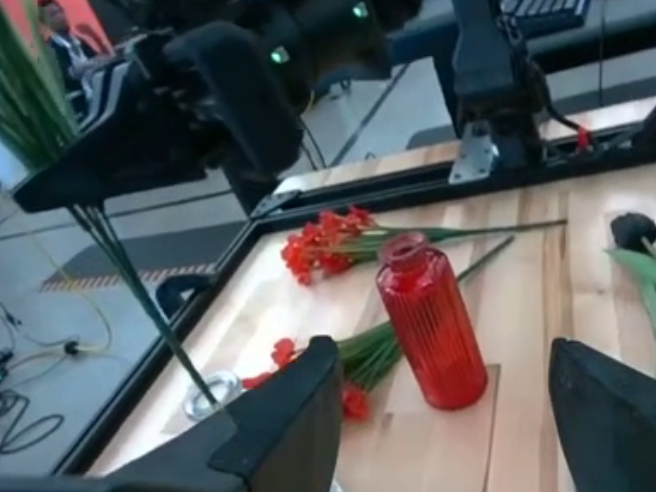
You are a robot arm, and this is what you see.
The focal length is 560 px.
[request] Need the farther of the point at (462, 265) and the point at (7, 128) from the camera.
[reply] the point at (462, 265)
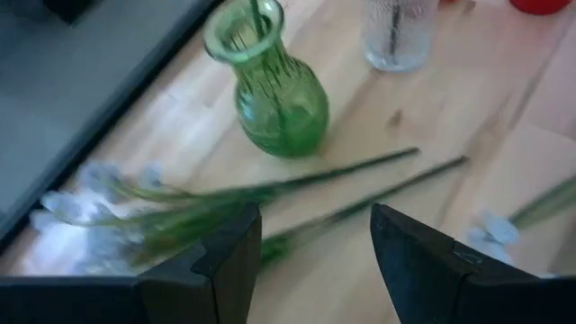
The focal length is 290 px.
[request] Need the farther of the point at (228, 269) and the point at (421, 48) from the camera.
[reply] the point at (421, 48)
